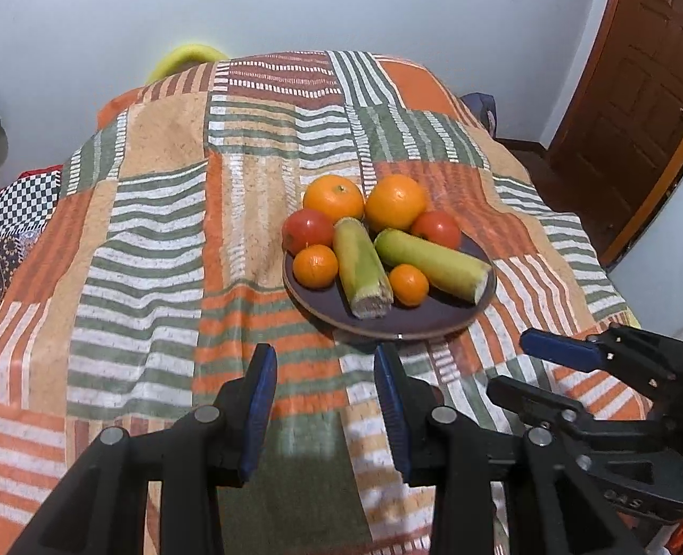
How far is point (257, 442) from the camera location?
81mm

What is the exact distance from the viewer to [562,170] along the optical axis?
1720mm

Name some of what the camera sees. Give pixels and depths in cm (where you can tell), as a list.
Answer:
- dark round plate (411, 323): 24.9 cm
- wooden door (645, 85)

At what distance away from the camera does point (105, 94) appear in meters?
0.83

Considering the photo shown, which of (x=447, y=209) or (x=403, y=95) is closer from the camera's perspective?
(x=447, y=209)

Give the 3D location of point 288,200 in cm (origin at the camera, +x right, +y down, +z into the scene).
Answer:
(-5.8, -8.5, 35.1)

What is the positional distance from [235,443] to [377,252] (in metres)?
0.24

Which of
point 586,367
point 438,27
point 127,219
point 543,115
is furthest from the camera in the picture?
point 543,115

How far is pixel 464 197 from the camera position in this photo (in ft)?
1.35

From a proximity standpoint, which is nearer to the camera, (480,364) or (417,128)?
(480,364)

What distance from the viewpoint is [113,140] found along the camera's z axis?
32.9 centimetres

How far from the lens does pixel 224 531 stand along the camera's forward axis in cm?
14.6

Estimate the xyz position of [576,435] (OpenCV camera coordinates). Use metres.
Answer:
(0.103, 0.069, 0.102)

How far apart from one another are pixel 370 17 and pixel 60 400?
1.39 m

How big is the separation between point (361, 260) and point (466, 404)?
142 mm

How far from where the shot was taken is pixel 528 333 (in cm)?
17.7

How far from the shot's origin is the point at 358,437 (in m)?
0.20

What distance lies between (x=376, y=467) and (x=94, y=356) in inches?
8.75
